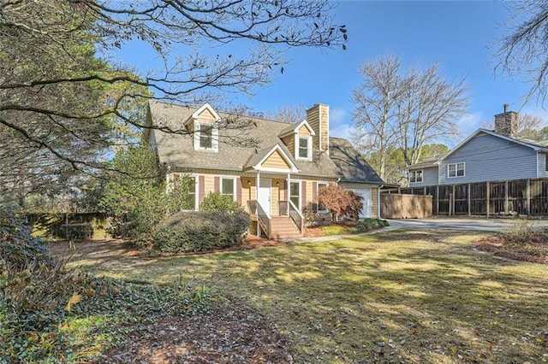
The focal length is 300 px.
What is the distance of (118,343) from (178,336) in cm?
63

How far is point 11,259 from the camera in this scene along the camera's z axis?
450 centimetres

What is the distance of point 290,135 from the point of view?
1734cm

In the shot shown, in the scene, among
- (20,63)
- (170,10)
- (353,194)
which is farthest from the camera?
(353,194)

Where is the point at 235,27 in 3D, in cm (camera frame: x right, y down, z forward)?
(-54, -219, 419)

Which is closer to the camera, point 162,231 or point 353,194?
point 162,231

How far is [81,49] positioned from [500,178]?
1091 inches

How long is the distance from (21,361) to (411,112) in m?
35.2

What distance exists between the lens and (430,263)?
771cm

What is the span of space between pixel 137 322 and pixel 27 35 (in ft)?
16.1

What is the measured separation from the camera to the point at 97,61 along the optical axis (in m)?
6.46

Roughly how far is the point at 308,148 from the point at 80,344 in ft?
51.2

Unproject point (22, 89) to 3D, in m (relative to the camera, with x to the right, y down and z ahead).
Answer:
(-5.63, -2.08, 6.61)

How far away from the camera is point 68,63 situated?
18.1 feet

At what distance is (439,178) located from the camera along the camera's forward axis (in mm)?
27766

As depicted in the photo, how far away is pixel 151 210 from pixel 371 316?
28.6 ft

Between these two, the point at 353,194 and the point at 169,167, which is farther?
the point at 353,194

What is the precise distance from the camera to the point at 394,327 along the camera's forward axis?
390 centimetres

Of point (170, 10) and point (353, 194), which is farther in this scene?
point (353, 194)

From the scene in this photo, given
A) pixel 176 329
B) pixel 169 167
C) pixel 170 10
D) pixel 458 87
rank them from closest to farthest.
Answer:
1. pixel 176 329
2. pixel 170 10
3. pixel 169 167
4. pixel 458 87

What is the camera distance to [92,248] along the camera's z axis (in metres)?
11.8

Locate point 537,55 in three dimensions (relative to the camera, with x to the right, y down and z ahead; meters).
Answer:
(5.76, -2.78, 6.46)

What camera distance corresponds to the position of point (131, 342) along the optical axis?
3.29 meters
